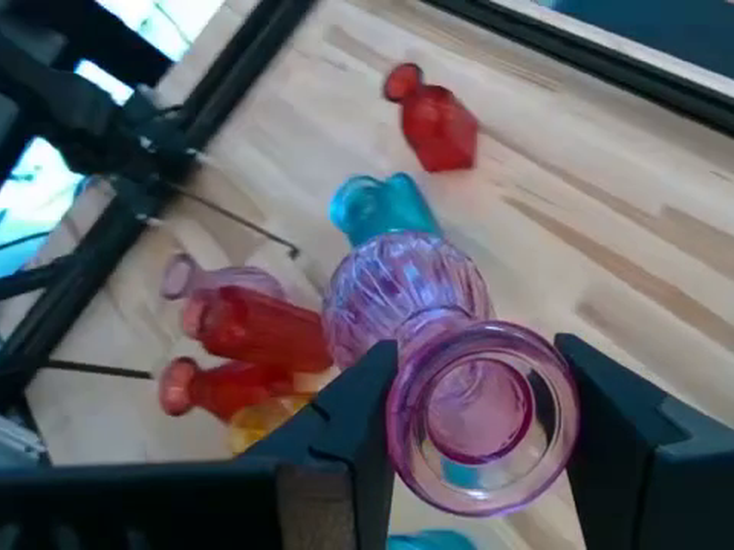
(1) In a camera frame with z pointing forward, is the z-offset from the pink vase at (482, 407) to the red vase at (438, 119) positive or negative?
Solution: positive
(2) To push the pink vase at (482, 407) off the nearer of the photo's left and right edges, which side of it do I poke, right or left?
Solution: left
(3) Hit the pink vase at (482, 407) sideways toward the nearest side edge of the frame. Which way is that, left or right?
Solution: right
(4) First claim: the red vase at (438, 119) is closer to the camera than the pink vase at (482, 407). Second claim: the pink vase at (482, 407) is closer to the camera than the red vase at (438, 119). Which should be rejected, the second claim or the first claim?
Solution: the first claim
